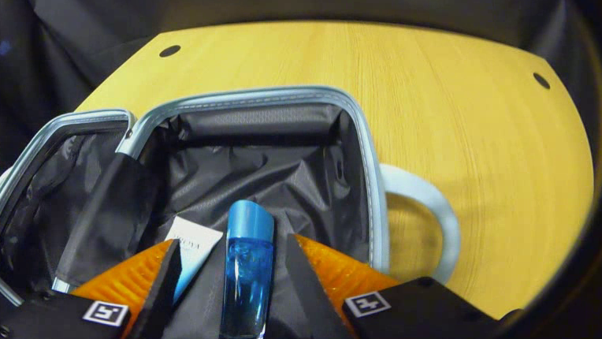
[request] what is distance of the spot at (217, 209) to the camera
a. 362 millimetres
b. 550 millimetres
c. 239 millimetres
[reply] c.
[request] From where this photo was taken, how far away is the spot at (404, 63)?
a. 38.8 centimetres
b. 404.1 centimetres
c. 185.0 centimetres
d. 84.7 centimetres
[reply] a.
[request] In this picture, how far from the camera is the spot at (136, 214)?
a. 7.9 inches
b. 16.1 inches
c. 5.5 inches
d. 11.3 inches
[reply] a.
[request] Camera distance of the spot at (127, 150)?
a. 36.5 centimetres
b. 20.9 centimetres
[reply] b.
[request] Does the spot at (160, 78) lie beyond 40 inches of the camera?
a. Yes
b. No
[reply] b.
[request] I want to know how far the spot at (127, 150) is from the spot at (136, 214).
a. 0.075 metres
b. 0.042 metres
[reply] a.
